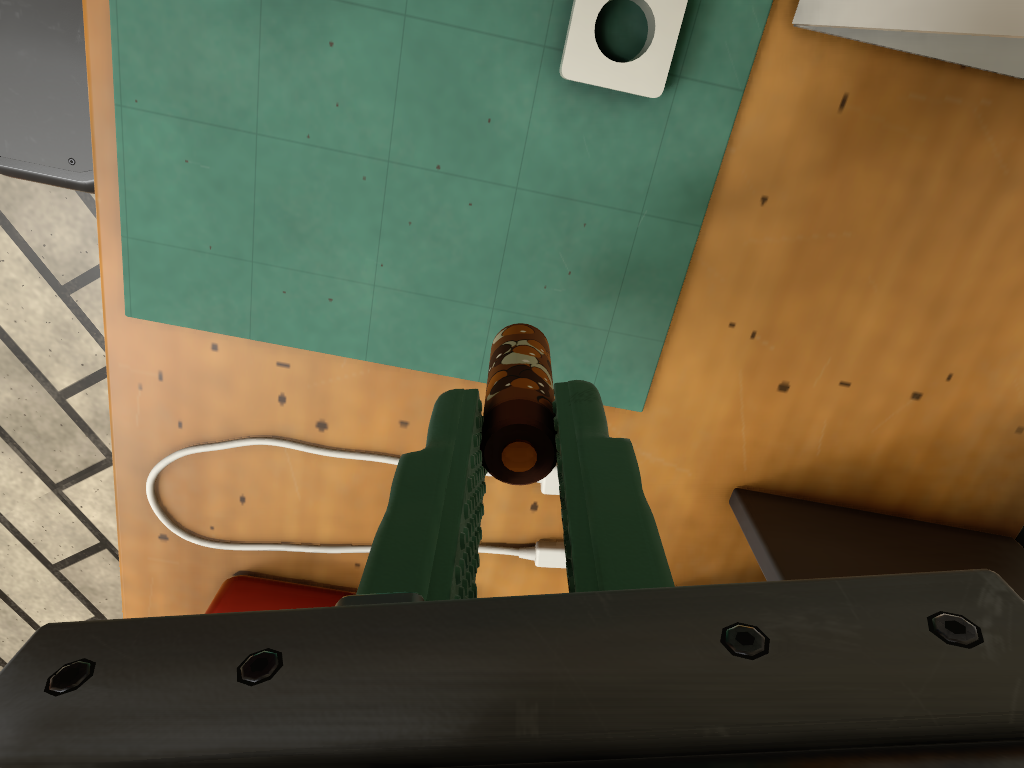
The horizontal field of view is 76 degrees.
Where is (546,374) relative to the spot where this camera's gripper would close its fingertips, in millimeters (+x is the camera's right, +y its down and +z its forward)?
(7, -12, 12)

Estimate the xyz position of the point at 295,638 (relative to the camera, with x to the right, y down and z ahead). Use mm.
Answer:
(-24, 28, 73)

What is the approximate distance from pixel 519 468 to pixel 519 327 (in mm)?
61

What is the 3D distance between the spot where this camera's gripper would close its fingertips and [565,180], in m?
0.128

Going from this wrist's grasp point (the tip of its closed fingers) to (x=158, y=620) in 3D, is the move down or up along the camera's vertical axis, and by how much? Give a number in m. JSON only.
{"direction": "down", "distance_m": 0.019}

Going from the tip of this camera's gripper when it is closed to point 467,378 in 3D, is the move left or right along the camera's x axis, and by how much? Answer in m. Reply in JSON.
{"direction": "left", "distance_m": 0.021}

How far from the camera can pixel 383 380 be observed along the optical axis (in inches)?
11.59

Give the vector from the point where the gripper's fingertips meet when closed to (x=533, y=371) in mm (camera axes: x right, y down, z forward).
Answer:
(4, -12, 8)

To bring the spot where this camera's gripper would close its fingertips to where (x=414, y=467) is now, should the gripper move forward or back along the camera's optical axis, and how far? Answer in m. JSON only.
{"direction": "back", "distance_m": 0.036}

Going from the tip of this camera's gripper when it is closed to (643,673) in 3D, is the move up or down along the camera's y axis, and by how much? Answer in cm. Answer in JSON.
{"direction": "down", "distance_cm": 1.9}

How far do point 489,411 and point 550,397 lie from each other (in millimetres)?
17

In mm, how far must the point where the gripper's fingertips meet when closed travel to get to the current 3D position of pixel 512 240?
121

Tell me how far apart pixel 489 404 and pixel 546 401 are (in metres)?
0.014

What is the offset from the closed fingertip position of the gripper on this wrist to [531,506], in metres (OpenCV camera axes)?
(0.008, 0.051, 0.158)

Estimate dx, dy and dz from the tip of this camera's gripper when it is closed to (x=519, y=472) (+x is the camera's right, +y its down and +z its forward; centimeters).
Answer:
(0.0, 1.1, -1.2)

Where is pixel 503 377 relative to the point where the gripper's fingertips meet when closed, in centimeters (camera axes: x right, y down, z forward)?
(-0.4, -1.1, 0.5)

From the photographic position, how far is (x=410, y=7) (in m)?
0.231

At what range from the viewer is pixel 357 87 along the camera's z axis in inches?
9.51

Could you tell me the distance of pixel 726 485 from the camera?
315 mm

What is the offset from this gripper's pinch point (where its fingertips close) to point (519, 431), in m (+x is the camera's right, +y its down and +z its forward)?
(0.000, 0.002, -0.016)
